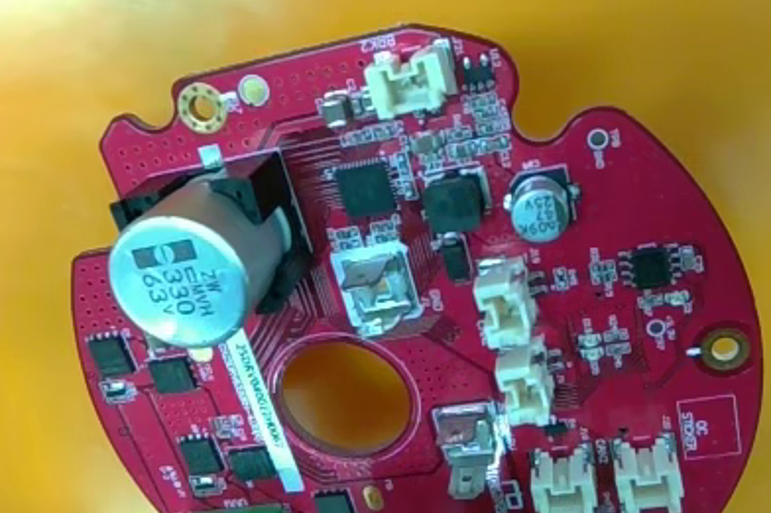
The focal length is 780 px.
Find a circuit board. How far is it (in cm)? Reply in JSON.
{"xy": [569, 352], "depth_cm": 10.9}
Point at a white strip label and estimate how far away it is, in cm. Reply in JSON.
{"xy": [240, 362], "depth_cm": 11.1}
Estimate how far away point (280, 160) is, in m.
0.103
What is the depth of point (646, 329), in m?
0.108
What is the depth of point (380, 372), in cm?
11.3
